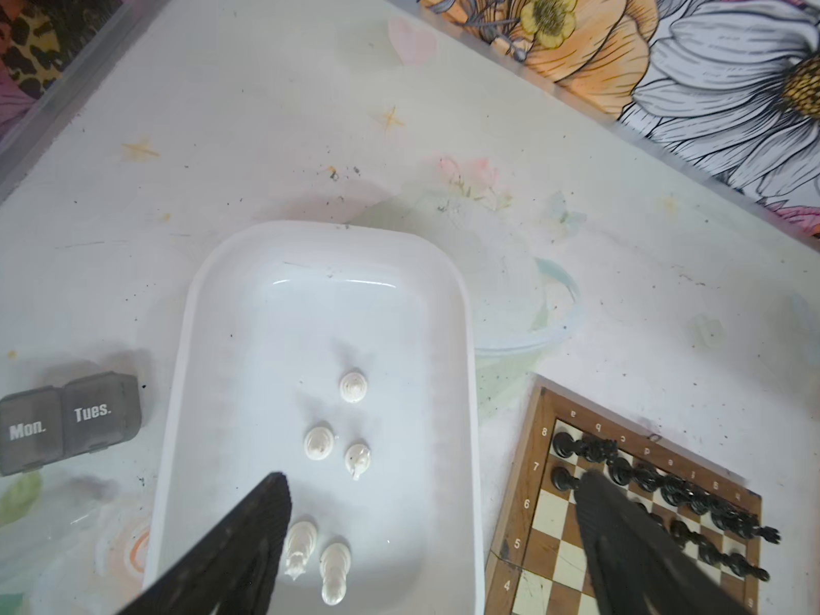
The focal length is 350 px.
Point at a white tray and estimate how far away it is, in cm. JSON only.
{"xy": [313, 300], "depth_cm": 26.3}
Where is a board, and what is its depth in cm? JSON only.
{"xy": [538, 581], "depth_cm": 24.8}
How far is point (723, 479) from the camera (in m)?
0.314
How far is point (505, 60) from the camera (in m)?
0.407
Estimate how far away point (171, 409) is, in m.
0.172
